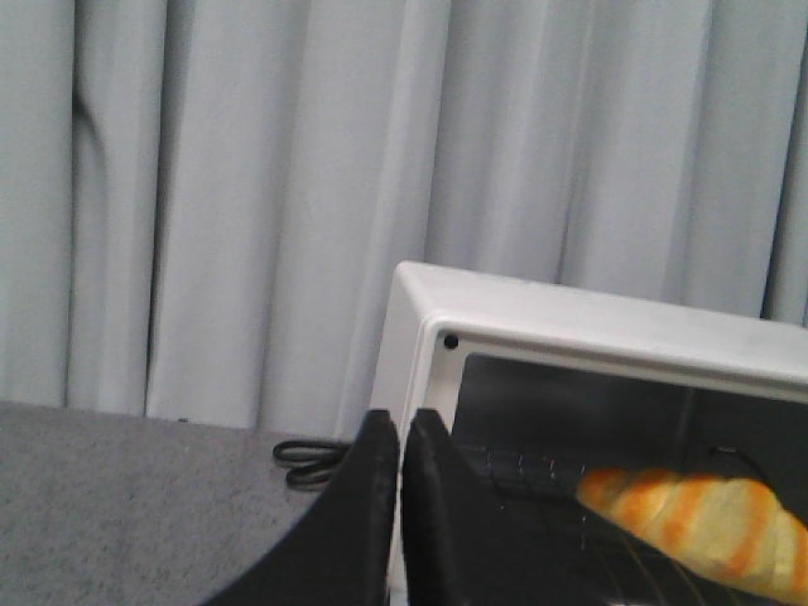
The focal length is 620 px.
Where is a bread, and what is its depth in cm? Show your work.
Pixel: (701, 532)
Opposite edges: (686, 568), (714, 476)
Size in pixels = sqrt((714 - 686)**2 + (568 - 476)**2) = 96 px
Real size ~ 5.5 cm
Distance from the camera = focal length * real size / size in pixels = 620 * 5.5 / 96 = 35.5 cm
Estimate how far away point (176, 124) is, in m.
0.574
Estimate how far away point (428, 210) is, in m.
0.583
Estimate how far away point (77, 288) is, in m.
0.601
